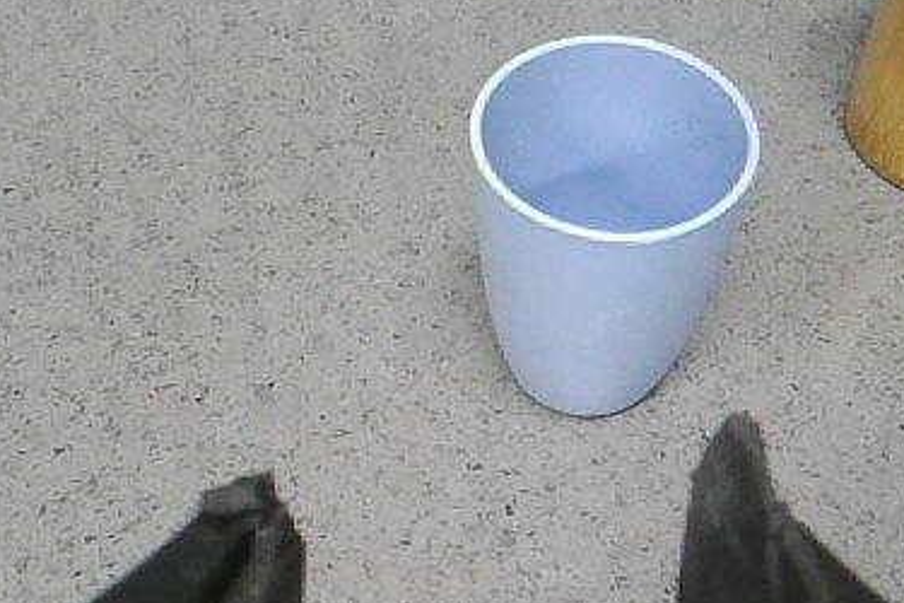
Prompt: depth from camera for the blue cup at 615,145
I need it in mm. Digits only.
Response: 367

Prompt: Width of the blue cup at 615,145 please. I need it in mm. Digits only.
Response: 69

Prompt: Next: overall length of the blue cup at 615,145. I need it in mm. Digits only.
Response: 114

